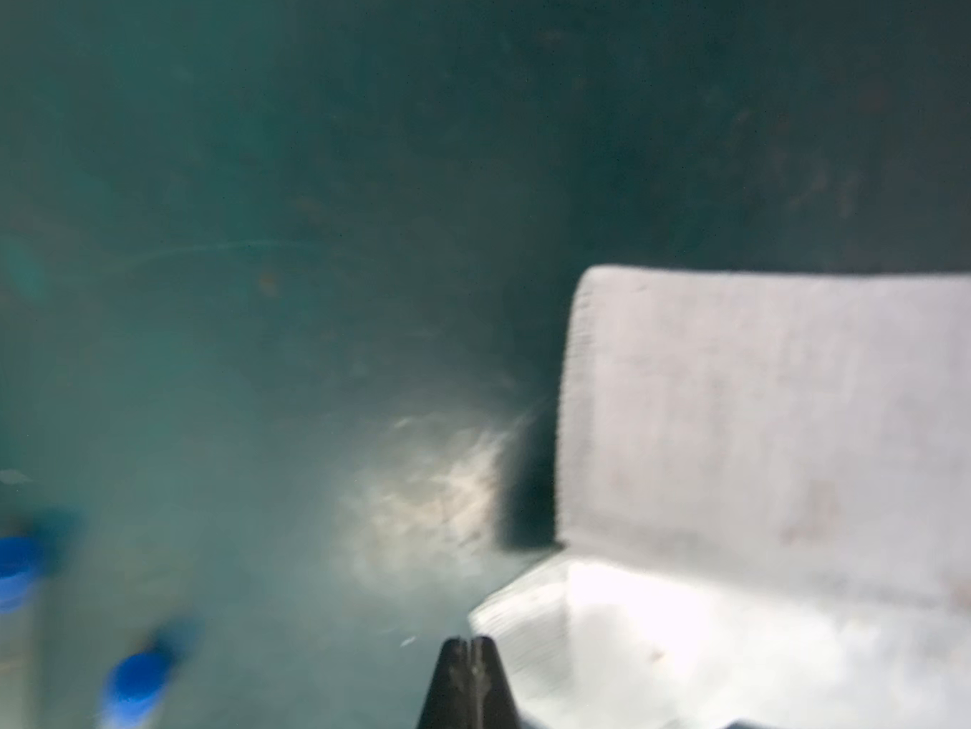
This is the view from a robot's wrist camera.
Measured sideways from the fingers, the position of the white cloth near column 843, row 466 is 5.7 cm to the right.
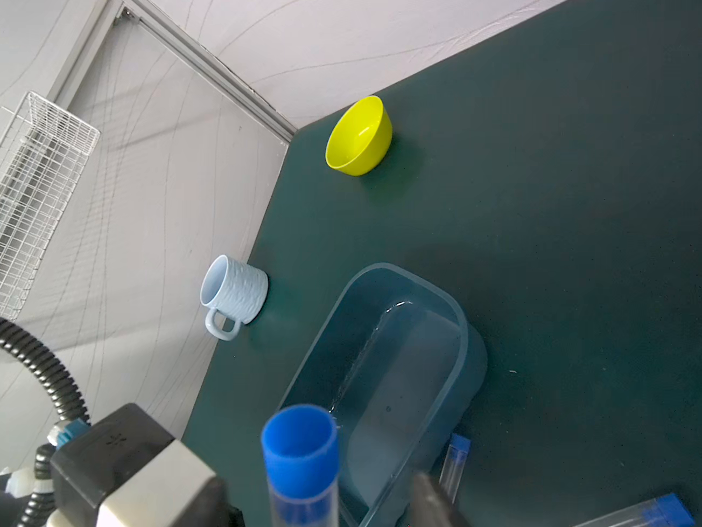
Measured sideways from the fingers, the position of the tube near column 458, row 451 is 11.9 cm to the right.
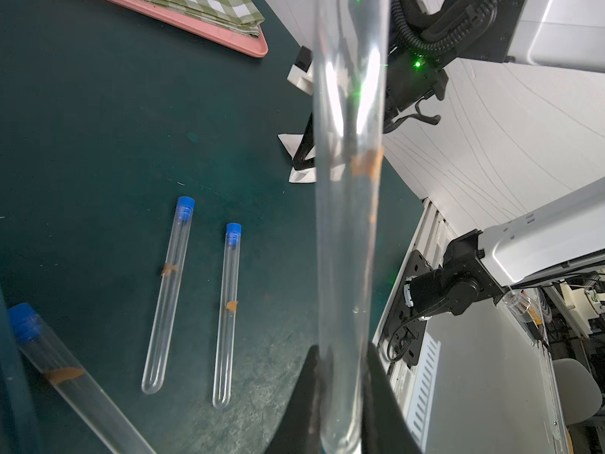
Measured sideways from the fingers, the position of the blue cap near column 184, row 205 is 15.4 cm to the left.
